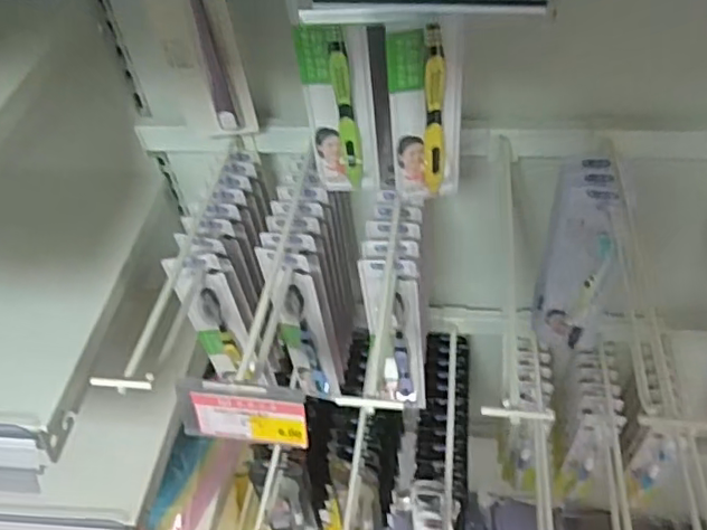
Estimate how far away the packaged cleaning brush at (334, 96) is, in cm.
42.5
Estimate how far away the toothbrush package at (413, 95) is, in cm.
41.4
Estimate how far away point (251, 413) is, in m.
0.395
